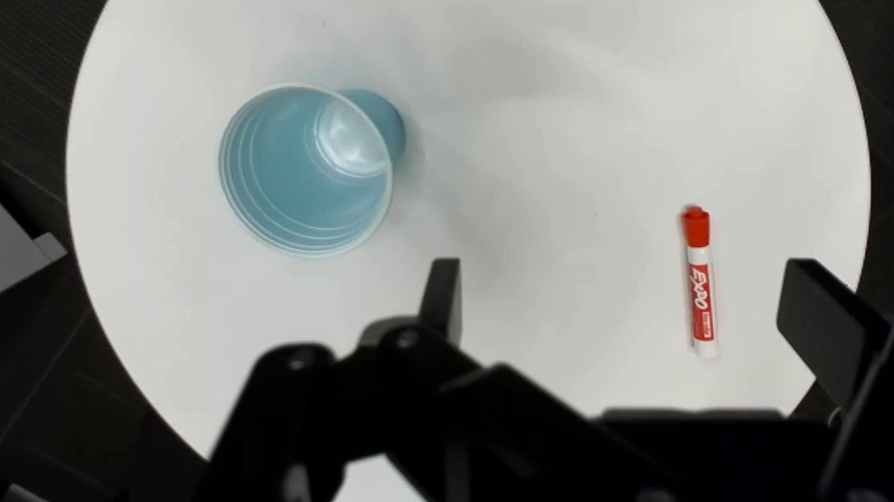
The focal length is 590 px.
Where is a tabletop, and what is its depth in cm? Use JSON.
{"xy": [544, 50], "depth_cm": 40.4}
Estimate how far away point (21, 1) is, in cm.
105.8
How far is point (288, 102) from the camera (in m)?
0.336
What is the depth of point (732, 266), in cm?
45.6
